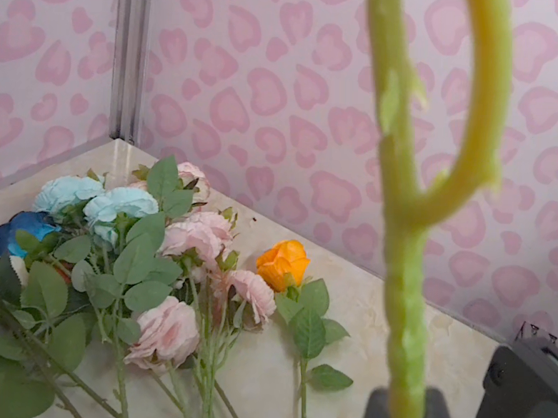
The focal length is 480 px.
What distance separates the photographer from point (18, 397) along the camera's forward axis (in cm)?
51.7

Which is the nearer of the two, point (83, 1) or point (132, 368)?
point (132, 368)

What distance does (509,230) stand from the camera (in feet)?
2.149

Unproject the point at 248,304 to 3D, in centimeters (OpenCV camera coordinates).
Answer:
(-2.8, 9.9, 59.6)

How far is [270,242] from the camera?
738 mm

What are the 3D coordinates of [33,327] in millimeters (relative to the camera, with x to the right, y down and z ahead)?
(-216, 98, 538)

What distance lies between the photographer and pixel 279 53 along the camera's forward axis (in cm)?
72.1

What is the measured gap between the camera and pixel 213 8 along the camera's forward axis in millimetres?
741

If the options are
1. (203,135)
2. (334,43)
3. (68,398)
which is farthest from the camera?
(203,135)

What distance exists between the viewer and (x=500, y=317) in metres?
0.722

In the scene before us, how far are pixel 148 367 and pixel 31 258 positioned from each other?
0.568ft

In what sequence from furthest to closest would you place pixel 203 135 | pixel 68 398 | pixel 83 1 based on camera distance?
pixel 203 135 → pixel 83 1 → pixel 68 398

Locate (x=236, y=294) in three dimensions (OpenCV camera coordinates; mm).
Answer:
(-40, 88, 593)

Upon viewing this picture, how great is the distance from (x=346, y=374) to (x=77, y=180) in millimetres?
378

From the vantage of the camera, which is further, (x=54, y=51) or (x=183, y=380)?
(x=54, y=51)

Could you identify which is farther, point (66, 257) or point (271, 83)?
point (271, 83)

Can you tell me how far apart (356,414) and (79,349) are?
282mm

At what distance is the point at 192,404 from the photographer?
54.0cm

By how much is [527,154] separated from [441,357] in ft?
0.918

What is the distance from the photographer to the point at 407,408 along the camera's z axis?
79 millimetres

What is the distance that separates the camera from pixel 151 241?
22.62 inches

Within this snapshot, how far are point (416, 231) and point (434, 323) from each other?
0.648 metres

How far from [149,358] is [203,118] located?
1.359 ft
